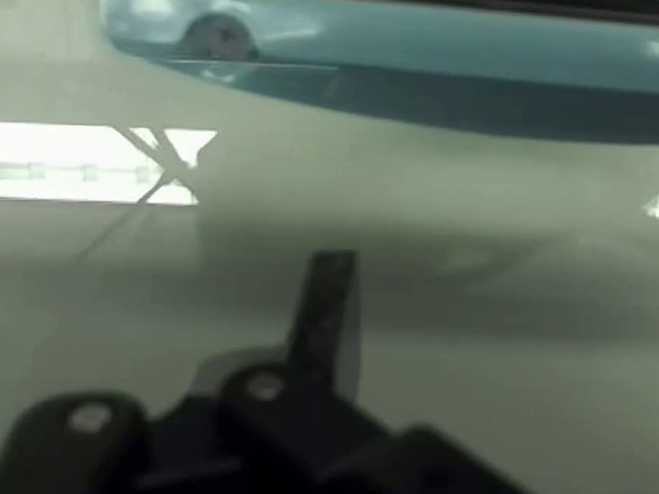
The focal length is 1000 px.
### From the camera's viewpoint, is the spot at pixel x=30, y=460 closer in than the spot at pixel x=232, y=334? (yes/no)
yes

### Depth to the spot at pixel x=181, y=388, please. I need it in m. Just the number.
0.231

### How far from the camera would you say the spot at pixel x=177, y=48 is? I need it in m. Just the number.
0.166

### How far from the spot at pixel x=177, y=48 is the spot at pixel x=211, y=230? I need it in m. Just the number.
0.062

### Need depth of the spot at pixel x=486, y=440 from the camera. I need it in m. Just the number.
0.232

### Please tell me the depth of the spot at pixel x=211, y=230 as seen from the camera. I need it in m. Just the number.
0.220

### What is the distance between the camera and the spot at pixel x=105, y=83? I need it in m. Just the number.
0.211

